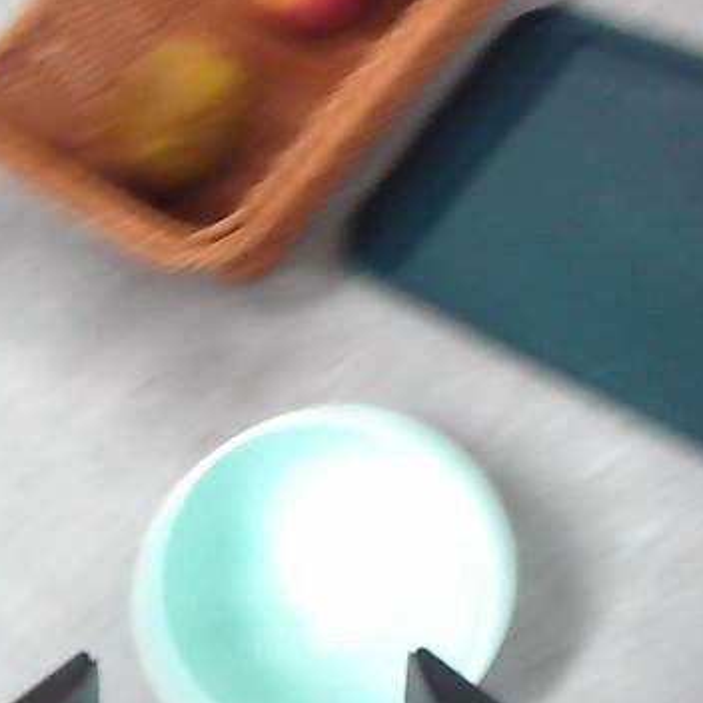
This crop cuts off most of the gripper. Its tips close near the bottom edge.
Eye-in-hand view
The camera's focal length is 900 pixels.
**Homework: in the wrist camera image, how far above or below the gripper axis is the yellowish fruit @ (174, 108), in millimetres? No need to be exact. Number only. Use signs: + is up.**
+74

**would 200 mm of forward travel leave the gripper short of the yellowish fruit @ (174, 108)
Yes or no?**
Yes

**Give the lateral move that would center the gripper on the yellowish fruit @ (174, 108). I need it in millimetres. No need to be exact. Number only. Use signs: + is right.**
-32

